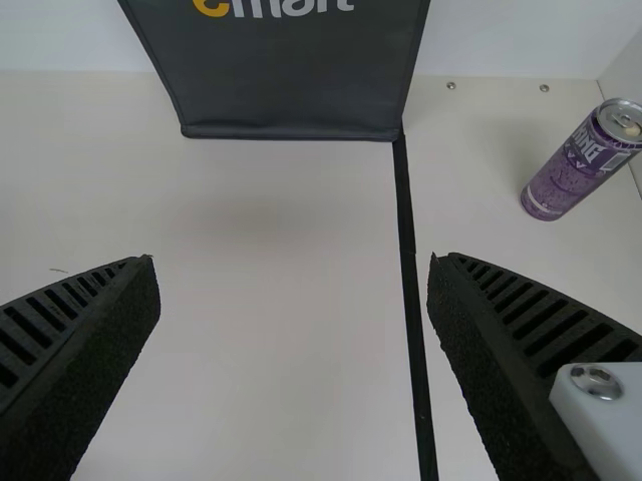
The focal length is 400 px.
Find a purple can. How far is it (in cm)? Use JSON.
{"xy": [582, 161], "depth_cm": 39.2}
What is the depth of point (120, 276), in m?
0.097
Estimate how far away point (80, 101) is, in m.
0.564
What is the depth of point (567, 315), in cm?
7.9
